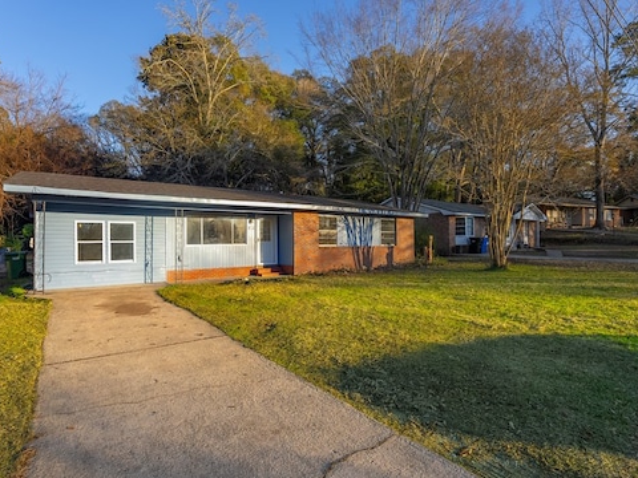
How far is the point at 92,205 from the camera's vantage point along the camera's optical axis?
11478mm

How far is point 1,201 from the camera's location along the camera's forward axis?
2270 centimetres

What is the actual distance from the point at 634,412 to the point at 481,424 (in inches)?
57.6

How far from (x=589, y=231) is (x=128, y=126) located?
34.2m

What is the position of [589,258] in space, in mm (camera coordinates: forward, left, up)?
(22030, -13245, -944)

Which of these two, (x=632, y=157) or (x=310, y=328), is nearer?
(x=310, y=328)

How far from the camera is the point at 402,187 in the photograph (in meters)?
25.2

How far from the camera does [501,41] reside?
53.7ft

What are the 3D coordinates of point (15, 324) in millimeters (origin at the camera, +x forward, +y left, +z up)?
(6978, 4834, -1363)

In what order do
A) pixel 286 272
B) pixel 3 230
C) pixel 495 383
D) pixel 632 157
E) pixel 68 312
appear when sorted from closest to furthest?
pixel 495 383, pixel 68 312, pixel 286 272, pixel 3 230, pixel 632 157

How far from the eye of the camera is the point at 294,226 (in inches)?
592

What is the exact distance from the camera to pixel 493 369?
4911 millimetres

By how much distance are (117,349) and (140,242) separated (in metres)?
7.13

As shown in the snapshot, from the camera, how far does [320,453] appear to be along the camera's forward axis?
311cm

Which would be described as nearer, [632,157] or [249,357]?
[249,357]

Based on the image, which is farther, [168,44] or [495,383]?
[168,44]

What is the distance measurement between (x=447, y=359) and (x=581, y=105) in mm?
14705

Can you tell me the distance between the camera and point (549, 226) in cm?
4209

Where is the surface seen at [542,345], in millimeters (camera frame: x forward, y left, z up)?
(5899, -2942, -1407)

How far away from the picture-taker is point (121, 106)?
2632 centimetres

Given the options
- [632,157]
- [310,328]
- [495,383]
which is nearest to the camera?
[495,383]

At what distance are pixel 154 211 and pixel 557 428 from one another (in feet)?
37.5

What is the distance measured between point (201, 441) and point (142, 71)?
27.5 metres
